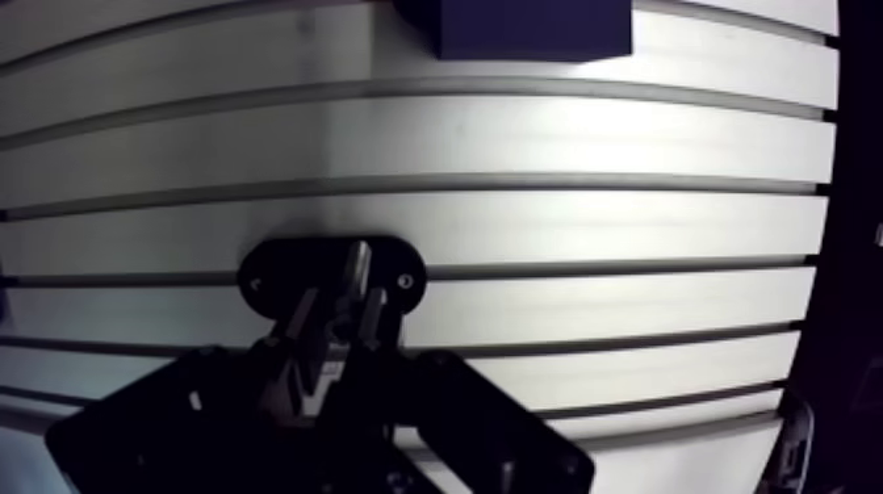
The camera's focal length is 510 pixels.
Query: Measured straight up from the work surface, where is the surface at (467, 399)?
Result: 6.3 in
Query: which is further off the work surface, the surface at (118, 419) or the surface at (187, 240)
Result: The surface at (118, 419)
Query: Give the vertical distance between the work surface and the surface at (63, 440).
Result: 7.4 in
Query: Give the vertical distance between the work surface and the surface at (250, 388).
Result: 6.5 in
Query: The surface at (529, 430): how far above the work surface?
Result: 6.9 in
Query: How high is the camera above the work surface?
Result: 10.2 in
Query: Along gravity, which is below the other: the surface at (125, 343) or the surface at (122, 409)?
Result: The surface at (125, 343)
